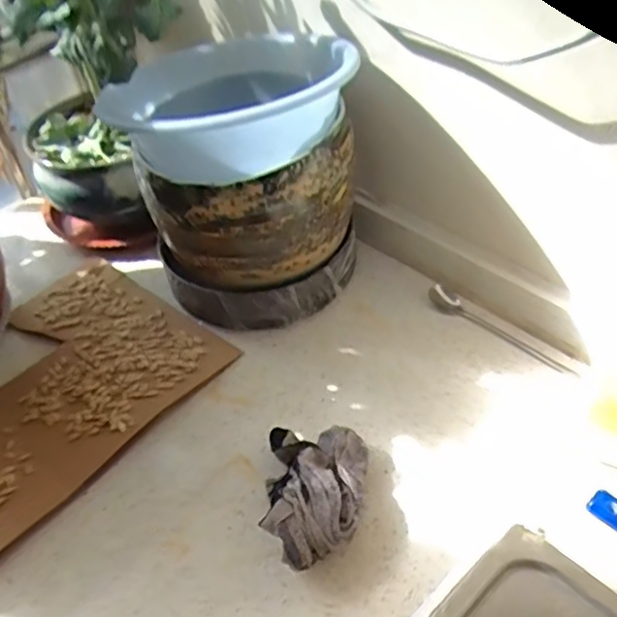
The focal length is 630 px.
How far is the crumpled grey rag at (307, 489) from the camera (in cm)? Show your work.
Edges: (293, 432), (293, 569)
Actual span ≈ 10.7 cm
Span in the image = 569 - 432 = 137 px
Distance = focal length · actual span / span in the image = 630 · 10.7 / 137 = 49.2 cm
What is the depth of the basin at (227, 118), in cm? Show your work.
Edges: (94, 113), (360, 59)
Actual span ≈ 25.7 cm
Span in the image = √((360 - 94)² + (113 - 59)²) = 271 px
Distance = focal length · actual span / span in the image = 630 · 25.7 / 271 = 59.7 cm
